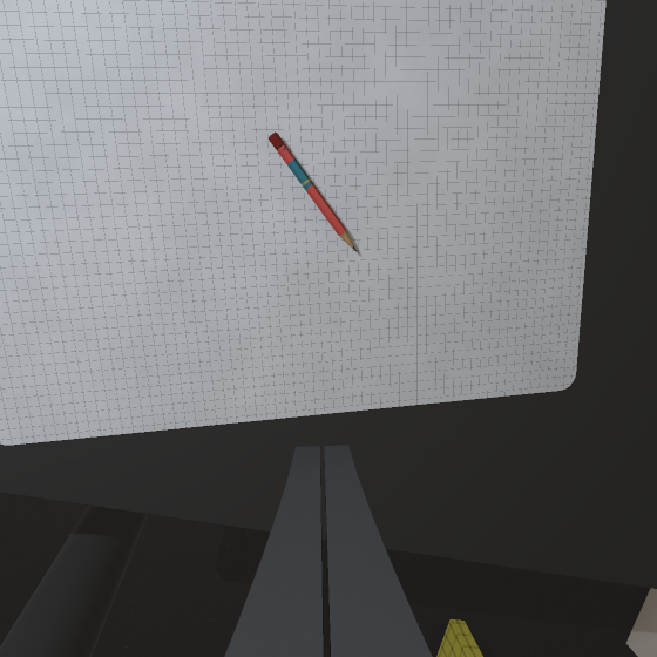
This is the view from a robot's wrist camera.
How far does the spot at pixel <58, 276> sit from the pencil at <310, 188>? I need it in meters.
That's roughly 0.21 meters.
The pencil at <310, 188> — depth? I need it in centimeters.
Depth: 36 centimeters.
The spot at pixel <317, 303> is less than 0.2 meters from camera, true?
No.
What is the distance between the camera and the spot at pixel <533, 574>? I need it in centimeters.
Approximately 157 centimeters.
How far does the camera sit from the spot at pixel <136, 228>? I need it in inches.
Around 14 inches.
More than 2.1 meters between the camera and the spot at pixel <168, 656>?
No.
